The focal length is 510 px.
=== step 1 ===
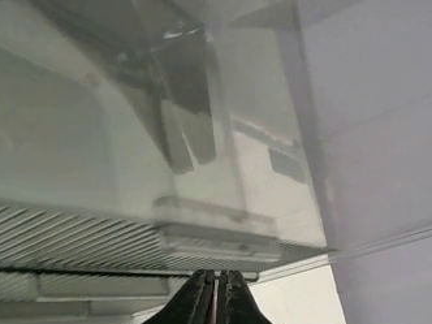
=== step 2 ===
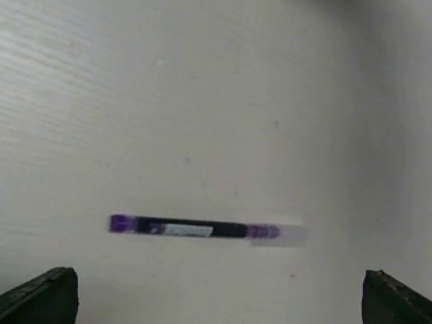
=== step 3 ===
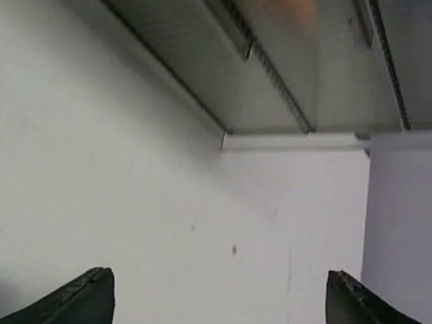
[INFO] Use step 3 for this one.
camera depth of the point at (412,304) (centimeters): 66.4
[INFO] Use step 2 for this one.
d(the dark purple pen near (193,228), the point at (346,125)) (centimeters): 14.7
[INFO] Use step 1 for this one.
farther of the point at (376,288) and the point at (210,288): point at (376,288)
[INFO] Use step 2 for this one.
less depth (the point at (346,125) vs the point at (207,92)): point at (207,92)
